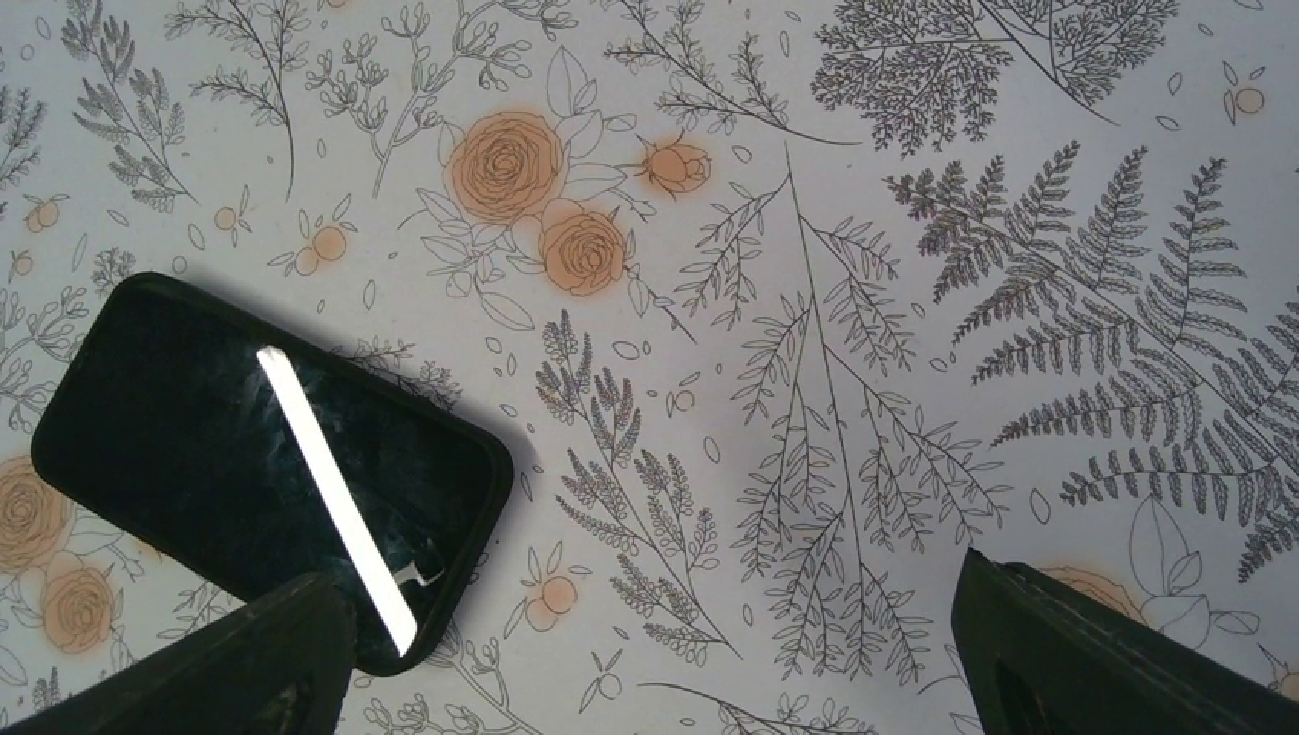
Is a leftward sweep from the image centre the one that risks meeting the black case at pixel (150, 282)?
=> Yes.
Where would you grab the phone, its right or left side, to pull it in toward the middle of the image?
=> Right.
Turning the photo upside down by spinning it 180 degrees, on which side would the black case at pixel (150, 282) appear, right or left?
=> Right.
